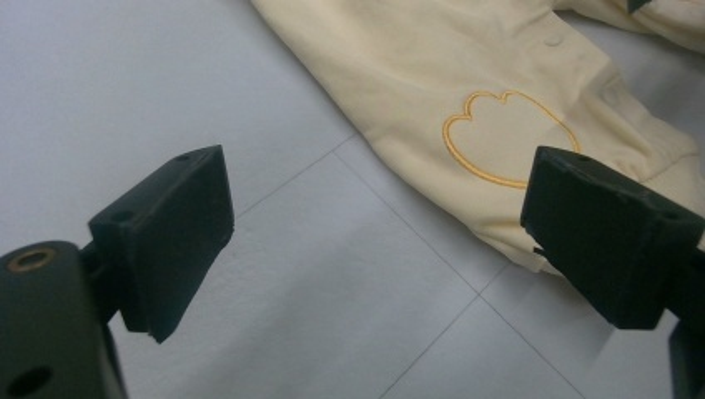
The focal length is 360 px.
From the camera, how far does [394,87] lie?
17.6cm

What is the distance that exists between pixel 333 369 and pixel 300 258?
45mm

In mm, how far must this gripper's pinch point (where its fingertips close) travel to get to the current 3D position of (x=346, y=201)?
59

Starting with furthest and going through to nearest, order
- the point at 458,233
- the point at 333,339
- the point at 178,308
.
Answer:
the point at 458,233 > the point at 333,339 > the point at 178,308

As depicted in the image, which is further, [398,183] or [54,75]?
[54,75]

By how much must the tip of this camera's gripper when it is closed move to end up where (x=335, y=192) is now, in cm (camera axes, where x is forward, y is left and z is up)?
(6.0, 1.3, -0.1)

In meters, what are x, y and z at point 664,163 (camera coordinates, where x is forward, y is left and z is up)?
(0.147, -0.128, 0.015)

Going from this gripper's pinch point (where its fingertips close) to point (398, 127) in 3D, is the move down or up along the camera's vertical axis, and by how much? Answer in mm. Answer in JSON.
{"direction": "up", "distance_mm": 29}

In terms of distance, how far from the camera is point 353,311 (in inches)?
5.65

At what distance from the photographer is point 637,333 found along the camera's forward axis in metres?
0.142

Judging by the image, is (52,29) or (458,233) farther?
(52,29)

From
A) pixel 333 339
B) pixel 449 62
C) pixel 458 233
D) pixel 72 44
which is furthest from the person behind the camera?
pixel 72 44

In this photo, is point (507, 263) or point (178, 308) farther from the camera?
point (507, 263)

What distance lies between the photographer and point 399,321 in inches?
5.60

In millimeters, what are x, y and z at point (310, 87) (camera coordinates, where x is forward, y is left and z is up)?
(197, 23, 61)

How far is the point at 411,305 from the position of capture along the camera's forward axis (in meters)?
0.145

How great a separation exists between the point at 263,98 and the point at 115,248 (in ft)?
0.468

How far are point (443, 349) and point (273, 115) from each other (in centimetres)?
13.6

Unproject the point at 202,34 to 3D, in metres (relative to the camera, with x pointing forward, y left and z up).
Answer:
(0.213, 0.090, 0.099)

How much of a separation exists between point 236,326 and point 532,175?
4.60 inches

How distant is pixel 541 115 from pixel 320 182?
0.366ft

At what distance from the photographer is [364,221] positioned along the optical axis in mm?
161

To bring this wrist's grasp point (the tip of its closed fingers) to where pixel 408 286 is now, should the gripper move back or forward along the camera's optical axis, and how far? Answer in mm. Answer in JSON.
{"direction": "forward", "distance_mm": 41}

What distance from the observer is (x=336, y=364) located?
0.135 meters

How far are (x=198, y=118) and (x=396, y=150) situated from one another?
10.3 cm

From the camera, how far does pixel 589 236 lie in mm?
77

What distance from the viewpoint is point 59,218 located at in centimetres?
15.8
